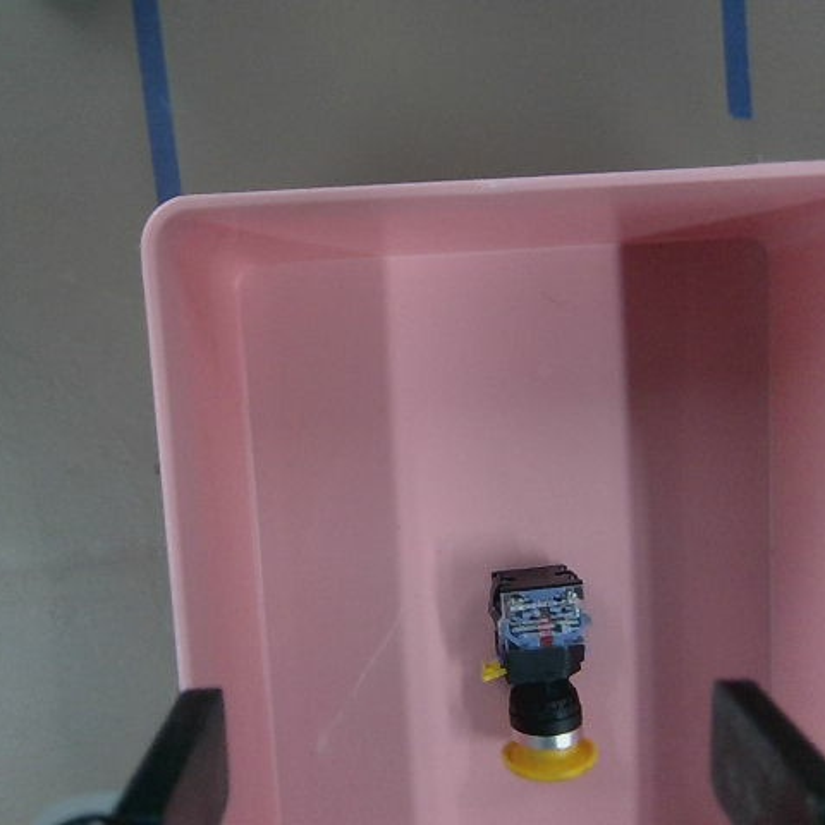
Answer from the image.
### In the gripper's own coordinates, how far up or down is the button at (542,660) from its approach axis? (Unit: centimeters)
down: 5.1

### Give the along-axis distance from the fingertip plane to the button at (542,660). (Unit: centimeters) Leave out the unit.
14.2

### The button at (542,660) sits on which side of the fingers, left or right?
right

